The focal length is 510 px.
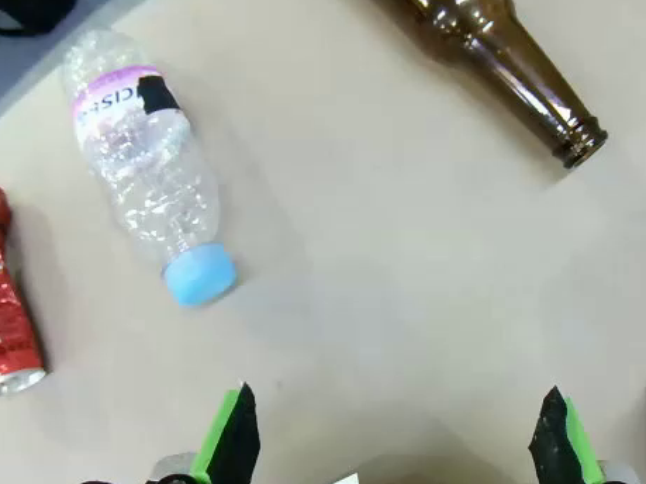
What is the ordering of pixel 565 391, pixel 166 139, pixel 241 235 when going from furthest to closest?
pixel 241 235
pixel 166 139
pixel 565 391

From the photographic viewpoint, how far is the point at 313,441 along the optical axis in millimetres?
238

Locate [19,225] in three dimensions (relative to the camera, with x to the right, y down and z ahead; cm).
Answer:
(-20.5, -1.4, 30.3)

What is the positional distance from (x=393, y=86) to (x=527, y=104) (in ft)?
0.248

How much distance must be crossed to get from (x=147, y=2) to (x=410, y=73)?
7.43 inches

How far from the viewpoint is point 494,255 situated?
233 millimetres

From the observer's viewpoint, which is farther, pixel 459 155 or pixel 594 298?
pixel 459 155

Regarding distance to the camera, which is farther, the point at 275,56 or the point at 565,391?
the point at 275,56

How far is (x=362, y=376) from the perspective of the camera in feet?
0.781

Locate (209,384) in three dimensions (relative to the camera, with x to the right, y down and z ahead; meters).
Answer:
(-0.060, 0.074, 0.255)

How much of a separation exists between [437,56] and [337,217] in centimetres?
10.0

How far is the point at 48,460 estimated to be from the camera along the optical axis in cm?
27.3

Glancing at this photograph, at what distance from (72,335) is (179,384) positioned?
0.263 feet

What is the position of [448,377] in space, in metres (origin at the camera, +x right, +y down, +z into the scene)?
(0.059, 0.064, 0.229)

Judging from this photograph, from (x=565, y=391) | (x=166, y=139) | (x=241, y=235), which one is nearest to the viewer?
(x=565, y=391)

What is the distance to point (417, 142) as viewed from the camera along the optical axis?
25.0 cm

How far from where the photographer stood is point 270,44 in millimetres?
279

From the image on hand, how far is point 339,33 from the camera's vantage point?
0.888 ft

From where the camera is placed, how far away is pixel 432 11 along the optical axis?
217 millimetres

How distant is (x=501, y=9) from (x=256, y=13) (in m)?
0.146

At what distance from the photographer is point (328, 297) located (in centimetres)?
24.8

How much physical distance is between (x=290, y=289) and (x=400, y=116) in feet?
0.341
